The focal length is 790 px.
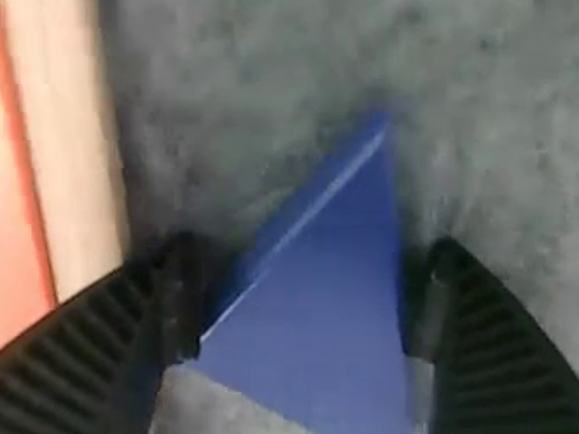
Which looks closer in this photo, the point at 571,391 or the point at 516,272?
the point at 571,391

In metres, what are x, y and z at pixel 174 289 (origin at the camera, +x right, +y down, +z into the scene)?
(-0.016, 0.010, 0.110)

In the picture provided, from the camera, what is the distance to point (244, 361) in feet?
0.403

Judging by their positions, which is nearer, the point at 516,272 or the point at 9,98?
the point at 9,98

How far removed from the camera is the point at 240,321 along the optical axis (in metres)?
0.119

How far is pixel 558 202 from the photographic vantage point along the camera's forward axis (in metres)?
0.116

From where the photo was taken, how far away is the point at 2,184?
0.106m

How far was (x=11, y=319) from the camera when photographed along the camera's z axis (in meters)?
0.120

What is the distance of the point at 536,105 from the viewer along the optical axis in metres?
0.108

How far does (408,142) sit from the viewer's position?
0.111 metres

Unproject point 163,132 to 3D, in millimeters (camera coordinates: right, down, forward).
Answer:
(-18, -12, 110)

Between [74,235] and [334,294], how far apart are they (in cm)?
3.8

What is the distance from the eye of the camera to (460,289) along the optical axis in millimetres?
112

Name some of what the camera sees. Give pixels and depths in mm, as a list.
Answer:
- dark blue wooden triangle [324,335]: 120 mm

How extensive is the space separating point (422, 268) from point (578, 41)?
3.8 centimetres

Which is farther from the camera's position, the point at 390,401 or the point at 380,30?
the point at 390,401

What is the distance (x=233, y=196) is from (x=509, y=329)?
4.1 cm
